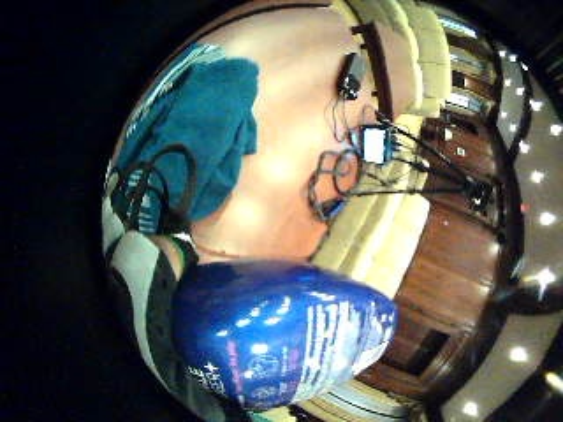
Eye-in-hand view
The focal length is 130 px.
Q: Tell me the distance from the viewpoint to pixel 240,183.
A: 0.204 metres.
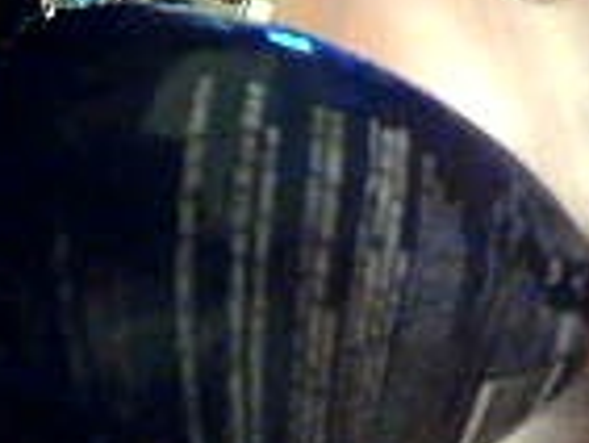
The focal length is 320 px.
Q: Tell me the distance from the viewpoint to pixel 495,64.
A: 0.128 metres.
